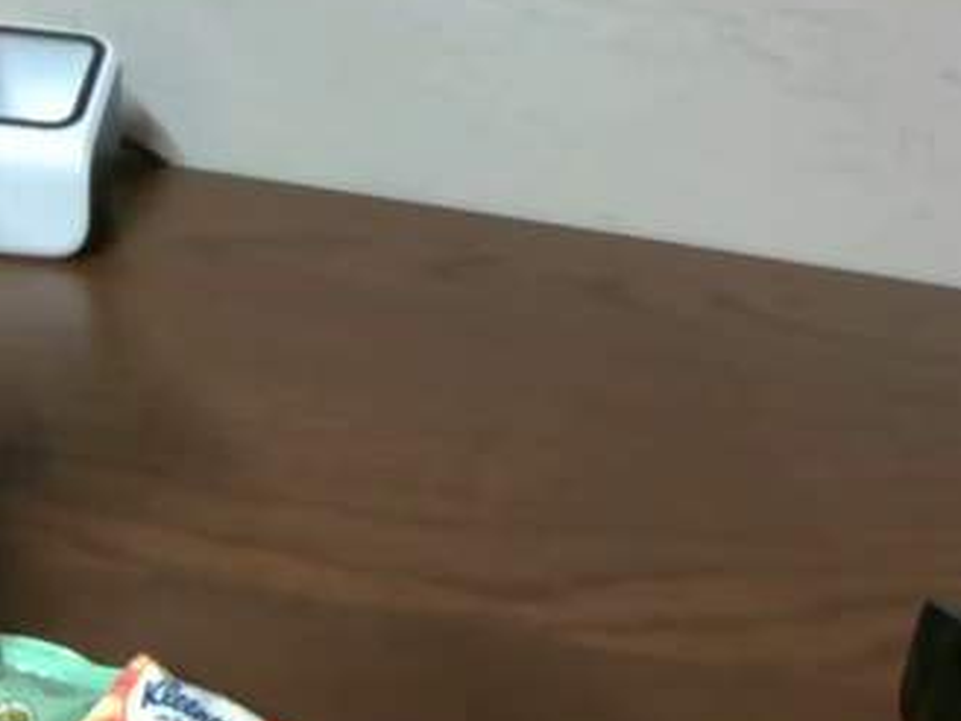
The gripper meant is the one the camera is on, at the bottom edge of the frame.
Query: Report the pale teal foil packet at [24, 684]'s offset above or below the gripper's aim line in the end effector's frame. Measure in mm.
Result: 106 mm down
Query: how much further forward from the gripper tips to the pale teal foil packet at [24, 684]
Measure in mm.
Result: 109 mm
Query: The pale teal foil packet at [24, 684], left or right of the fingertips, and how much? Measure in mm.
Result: 98 mm left
